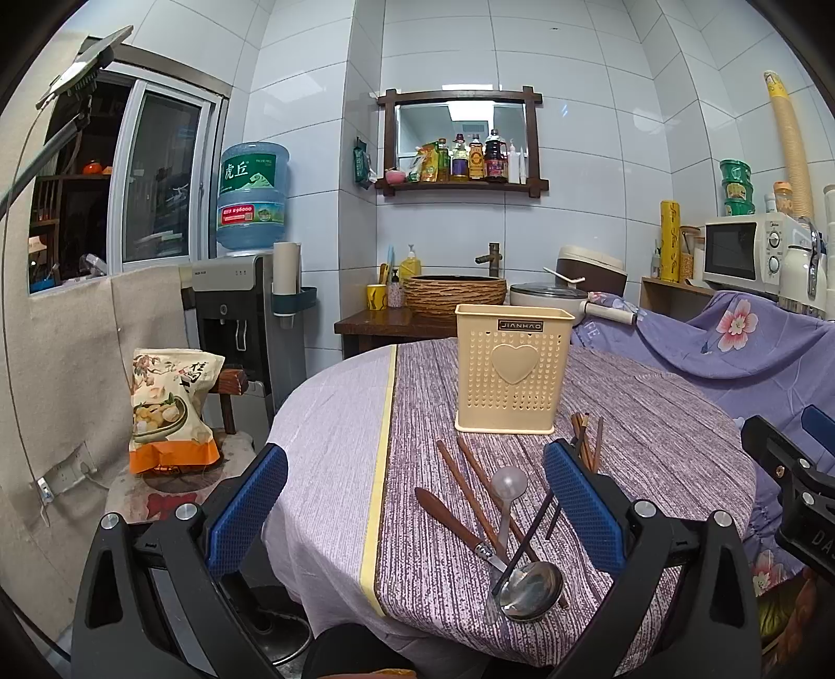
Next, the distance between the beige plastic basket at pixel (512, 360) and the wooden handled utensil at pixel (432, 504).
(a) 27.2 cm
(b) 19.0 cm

b

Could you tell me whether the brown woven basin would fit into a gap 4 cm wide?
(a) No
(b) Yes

a

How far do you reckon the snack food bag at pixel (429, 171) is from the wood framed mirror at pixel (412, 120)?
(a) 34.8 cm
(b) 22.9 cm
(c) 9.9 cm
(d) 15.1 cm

a

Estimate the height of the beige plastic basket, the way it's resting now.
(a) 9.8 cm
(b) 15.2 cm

b

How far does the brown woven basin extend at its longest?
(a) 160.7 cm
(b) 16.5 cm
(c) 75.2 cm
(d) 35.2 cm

d

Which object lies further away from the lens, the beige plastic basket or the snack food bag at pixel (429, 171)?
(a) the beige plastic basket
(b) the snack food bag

b

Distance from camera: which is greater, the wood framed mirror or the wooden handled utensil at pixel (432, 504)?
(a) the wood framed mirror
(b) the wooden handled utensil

a

